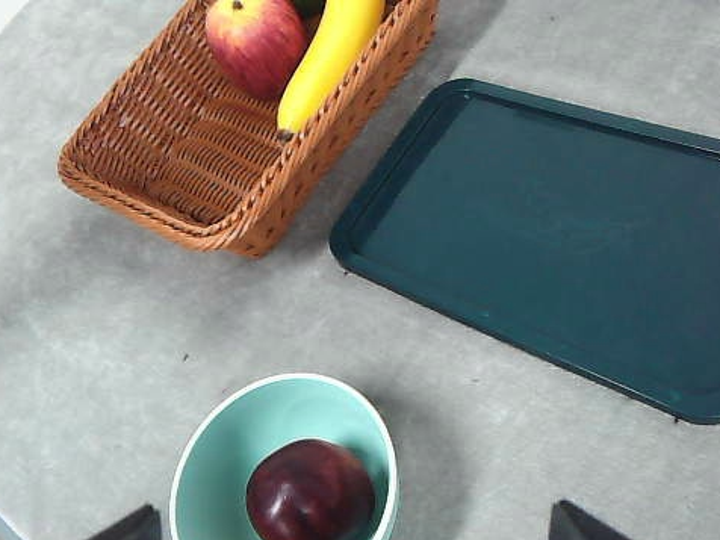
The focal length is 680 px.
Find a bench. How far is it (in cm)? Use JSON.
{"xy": [43, 348], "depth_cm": 50.5}
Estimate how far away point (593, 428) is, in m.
0.352
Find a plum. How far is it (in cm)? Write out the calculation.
Pixel: (309, 501)
Edges: (259, 533), (364, 468)
Apparent size = √((364 − 259)² + (533 − 468)²) = 123 px
Real size ≈ 6.0 cm
Depth = focal length × real size ÷ apparent size = 680 × 6.0 ÷ 123 = 33.2 cm
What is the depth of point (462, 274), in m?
0.414
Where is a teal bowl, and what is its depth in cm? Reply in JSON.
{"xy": [211, 516], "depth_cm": 35.5}
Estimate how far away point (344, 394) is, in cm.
34.2
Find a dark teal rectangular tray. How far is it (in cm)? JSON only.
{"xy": [586, 244], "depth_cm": 39.6}
